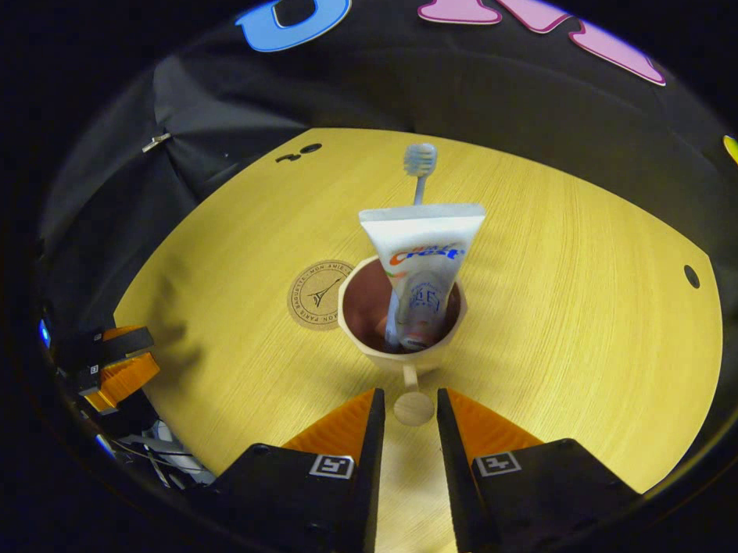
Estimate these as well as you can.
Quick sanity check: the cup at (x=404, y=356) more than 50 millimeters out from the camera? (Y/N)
Y
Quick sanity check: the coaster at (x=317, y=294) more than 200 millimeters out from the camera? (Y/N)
Y
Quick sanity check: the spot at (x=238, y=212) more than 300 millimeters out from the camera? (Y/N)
Y
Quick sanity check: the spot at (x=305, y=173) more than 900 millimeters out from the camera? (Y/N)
N
